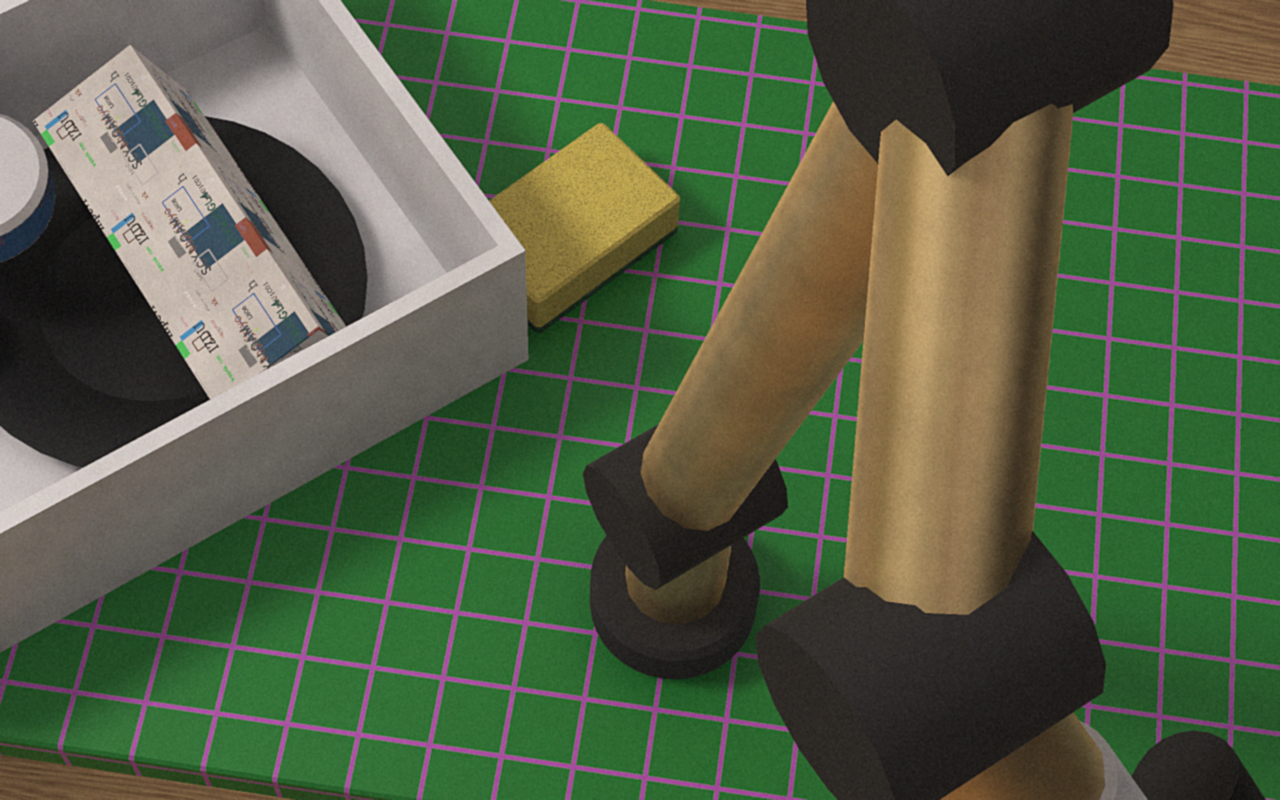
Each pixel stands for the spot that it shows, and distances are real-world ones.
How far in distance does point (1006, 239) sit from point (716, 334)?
0.929 feet

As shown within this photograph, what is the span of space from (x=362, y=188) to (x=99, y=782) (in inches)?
37.85

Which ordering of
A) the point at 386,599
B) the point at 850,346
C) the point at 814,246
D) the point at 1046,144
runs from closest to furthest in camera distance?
the point at 1046,144, the point at 814,246, the point at 850,346, the point at 386,599

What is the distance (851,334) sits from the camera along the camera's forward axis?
2.690ft

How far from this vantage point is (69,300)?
131.8 centimetres

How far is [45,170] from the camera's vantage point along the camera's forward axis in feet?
4.11

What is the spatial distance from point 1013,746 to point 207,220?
69.5 centimetres

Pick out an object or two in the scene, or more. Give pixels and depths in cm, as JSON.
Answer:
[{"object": "sponge", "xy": [585, 221], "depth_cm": 131.7}]

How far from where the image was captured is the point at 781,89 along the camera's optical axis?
141.2 centimetres

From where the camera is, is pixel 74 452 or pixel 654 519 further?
pixel 74 452

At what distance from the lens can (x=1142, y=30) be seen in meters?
0.62

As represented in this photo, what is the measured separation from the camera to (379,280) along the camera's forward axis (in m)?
1.33

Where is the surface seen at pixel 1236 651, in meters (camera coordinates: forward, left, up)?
(1.244, -0.327, -0.138)

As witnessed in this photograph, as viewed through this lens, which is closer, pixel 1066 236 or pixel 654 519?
pixel 654 519

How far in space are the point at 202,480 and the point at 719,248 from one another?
34.5 cm

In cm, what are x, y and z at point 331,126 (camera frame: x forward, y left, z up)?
(138.5, 18.8, 16.7)

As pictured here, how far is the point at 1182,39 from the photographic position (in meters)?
2.57

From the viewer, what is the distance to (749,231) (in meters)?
1.36
